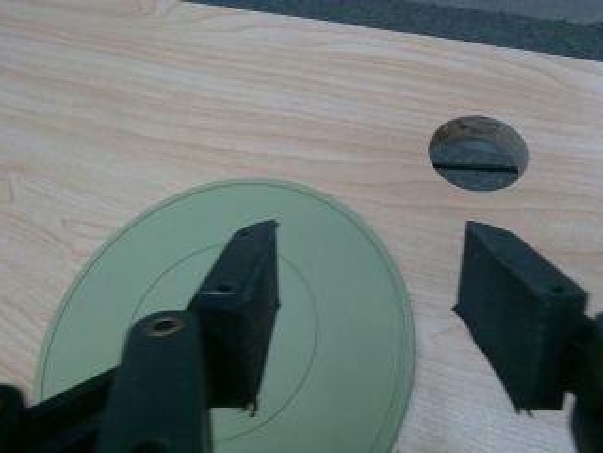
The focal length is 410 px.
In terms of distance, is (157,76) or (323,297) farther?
(157,76)

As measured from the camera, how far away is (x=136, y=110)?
10.28 inches

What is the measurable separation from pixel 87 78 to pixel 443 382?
0.937 ft

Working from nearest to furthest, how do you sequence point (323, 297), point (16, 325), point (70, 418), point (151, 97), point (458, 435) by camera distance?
point (70, 418) < point (458, 435) < point (323, 297) < point (16, 325) < point (151, 97)

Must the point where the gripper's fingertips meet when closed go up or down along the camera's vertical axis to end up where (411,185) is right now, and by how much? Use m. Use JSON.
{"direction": "up", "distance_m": 0.027}

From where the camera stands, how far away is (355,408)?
156 millimetres

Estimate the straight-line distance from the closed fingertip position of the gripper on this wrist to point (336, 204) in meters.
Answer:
0.090

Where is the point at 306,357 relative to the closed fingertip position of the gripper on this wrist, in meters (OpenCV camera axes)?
(-0.016, 0.047, 0.058)

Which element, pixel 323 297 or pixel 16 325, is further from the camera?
pixel 16 325

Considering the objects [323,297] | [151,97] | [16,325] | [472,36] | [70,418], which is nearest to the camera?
[70,418]

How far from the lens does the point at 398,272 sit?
0.582 feet

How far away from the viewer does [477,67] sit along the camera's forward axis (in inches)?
9.22

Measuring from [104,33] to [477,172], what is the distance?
0.918 ft

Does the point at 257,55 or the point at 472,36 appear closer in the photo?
the point at 257,55

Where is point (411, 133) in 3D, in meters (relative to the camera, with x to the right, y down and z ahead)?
(0.060, -0.051, 0.218)

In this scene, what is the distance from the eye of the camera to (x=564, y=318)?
66 mm

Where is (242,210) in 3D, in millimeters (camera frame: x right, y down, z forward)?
(-29, -8, 211)

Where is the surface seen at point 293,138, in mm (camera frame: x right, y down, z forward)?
(-4, -49, 229)

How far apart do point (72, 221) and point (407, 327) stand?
180 millimetres

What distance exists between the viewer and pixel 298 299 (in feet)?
0.598

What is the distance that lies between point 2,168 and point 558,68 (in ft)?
1.083

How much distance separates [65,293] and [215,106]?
130 millimetres

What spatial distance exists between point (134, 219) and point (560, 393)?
0.662 feet

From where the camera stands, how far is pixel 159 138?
0.246 meters

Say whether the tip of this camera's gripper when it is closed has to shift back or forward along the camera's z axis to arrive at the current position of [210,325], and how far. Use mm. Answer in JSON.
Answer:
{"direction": "back", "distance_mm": 37}

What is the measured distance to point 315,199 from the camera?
0.675ft

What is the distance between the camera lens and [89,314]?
0.197 metres
